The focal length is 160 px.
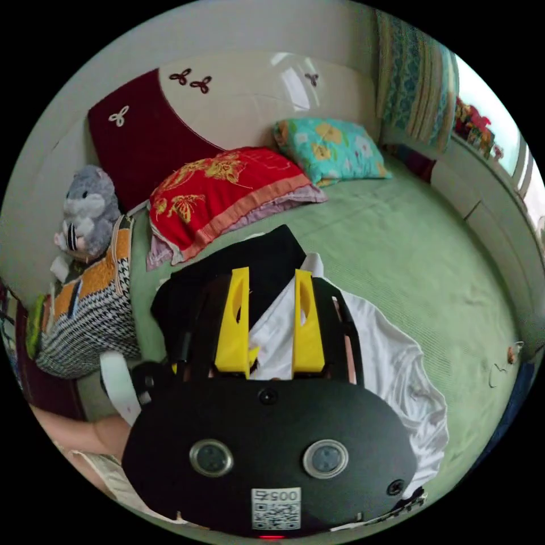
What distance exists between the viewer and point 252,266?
33.7cm

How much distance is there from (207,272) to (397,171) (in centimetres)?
129.2

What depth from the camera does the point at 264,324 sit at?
11.67 inches

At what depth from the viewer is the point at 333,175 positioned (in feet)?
1.859

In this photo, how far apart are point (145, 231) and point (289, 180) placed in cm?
60.8

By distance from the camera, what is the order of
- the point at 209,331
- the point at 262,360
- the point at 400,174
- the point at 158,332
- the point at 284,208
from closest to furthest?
the point at 209,331
the point at 262,360
the point at 158,332
the point at 284,208
the point at 400,174

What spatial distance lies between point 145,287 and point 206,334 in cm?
51.6

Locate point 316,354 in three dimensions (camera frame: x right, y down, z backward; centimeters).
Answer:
(1.8, 3.5, -6.4)

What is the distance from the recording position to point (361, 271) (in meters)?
0.410

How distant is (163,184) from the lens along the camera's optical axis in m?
0.455

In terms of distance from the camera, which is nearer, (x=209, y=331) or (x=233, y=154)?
(x=209, y=331)

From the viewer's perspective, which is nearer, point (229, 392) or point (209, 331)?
point (229, 392)

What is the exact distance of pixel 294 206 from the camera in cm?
55.5

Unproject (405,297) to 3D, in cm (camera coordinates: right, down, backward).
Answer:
(36.5, 6.2, -35.4)

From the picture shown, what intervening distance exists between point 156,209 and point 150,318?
358 millimetres

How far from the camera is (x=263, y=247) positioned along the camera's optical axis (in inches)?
13.91

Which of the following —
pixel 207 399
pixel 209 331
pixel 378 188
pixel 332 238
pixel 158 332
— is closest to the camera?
pixel 207 399

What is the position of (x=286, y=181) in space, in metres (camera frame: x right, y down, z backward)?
(0.040, -0.332, -0.507)

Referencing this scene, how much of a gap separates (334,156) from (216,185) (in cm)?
50.8

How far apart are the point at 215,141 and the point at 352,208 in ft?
2.189

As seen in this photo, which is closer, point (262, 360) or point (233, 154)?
point (262, 360)

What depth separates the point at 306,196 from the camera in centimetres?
52.5

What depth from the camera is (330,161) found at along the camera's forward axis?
21.42 inches
